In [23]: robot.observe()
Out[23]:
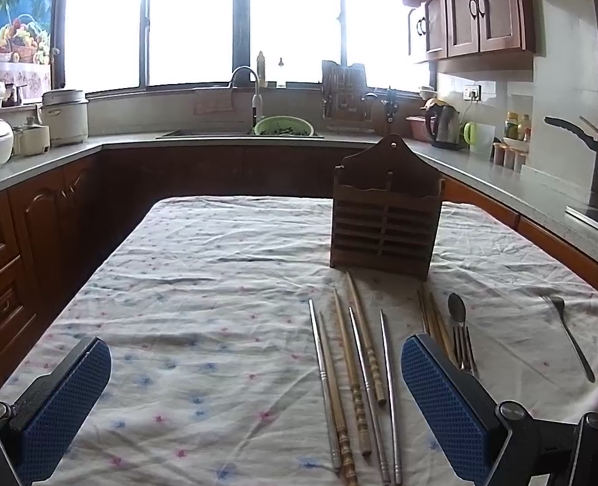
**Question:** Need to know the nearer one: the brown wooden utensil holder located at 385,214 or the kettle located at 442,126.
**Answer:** the brown wooden utensil holder

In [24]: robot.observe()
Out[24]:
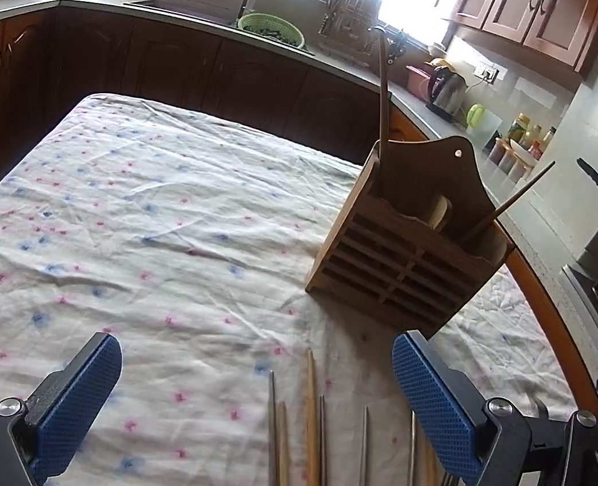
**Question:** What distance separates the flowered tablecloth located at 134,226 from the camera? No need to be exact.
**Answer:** about 30 centimetres

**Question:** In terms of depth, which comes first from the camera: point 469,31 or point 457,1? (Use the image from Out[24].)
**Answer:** point 457,1

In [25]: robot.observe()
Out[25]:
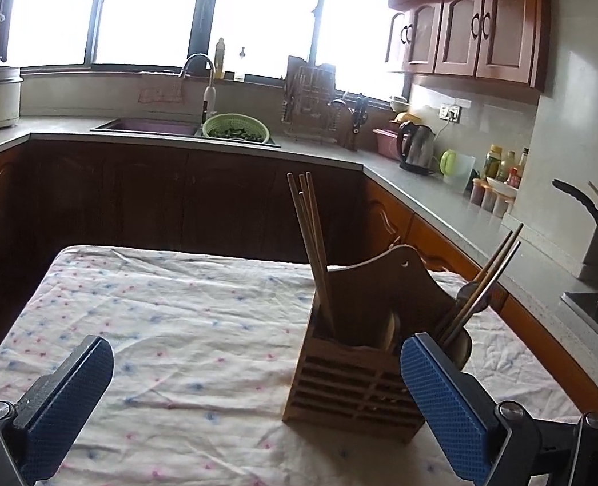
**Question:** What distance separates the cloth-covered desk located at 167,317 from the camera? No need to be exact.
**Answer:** about 42 centimetres

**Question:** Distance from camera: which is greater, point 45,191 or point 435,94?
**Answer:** point 435,94

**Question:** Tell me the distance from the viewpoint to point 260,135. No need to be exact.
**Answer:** about 158 centimetres

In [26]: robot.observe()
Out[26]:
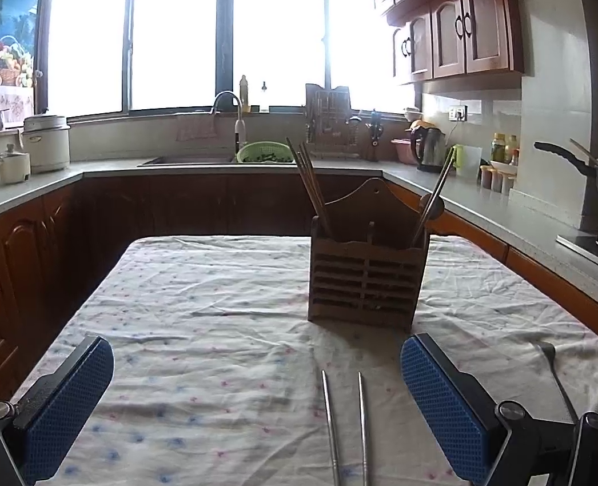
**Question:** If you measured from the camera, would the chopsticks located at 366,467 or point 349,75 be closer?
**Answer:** the chopsticks located at 366,467

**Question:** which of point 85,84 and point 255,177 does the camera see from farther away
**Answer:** point 85,84

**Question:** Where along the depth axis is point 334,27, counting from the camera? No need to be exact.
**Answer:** about 203 centimetres

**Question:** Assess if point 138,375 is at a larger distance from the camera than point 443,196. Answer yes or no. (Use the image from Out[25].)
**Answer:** no

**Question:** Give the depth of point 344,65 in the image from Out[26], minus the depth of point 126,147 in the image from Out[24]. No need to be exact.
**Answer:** 173 centimetres

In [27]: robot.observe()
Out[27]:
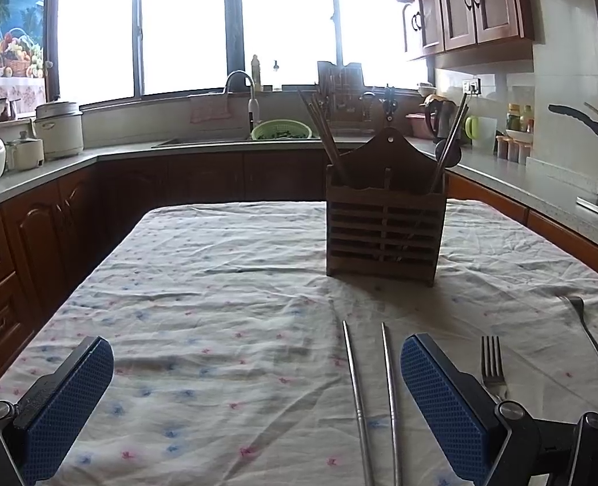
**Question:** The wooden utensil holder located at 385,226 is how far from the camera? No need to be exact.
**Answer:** about 41 centimetres

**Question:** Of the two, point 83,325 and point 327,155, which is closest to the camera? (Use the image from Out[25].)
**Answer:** point 83,325

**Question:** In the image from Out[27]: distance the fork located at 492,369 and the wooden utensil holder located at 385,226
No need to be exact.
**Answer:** about 21 centimetres

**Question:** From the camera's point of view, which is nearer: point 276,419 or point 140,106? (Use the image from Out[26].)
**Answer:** point 276,419

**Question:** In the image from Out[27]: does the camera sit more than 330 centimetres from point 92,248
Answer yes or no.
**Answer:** no

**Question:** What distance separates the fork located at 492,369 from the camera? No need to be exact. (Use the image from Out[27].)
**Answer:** about 27 centimetres

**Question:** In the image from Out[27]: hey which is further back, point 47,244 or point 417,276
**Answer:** point 47,244

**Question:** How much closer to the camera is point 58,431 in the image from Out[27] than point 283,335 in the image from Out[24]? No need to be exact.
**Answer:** 22 centimetres

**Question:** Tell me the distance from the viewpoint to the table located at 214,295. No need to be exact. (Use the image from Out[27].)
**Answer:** about 39 centimetres

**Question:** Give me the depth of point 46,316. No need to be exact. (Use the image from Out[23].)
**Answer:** about 105 centimetres

